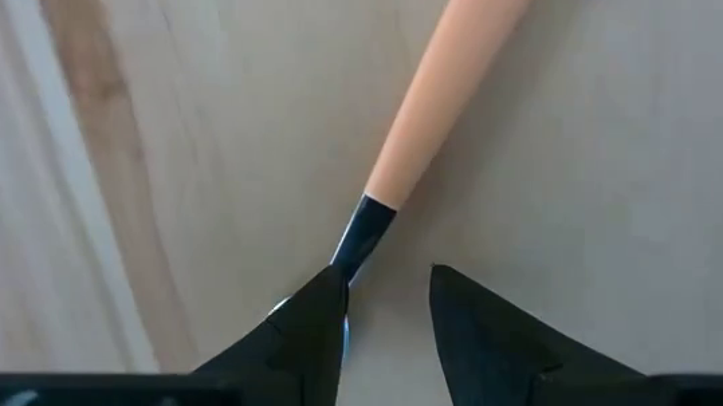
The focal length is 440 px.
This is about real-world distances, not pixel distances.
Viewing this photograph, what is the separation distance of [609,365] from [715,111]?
3.09 inches

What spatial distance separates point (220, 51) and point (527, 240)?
0.284 ft

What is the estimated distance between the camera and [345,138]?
10.4cm

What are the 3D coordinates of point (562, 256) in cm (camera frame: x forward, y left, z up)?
(10.8, -5.0, -1.3)

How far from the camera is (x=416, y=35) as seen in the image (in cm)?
10.2

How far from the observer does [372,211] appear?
9.7 cm

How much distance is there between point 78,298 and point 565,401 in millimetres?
112

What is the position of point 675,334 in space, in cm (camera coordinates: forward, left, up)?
(11.0, -8.0, -3.3)

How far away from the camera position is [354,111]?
0.10m

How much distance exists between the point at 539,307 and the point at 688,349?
0.132ft

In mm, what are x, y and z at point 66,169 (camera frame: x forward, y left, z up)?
(105, 73, 8)

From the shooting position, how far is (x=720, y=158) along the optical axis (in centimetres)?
10.5

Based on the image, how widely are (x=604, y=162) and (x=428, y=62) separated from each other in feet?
0.16

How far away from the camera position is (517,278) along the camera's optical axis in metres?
0.11

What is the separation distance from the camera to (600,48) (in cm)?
10.2

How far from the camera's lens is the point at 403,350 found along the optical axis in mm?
108

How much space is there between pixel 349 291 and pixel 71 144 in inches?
3.03

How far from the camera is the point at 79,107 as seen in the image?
0.10 m
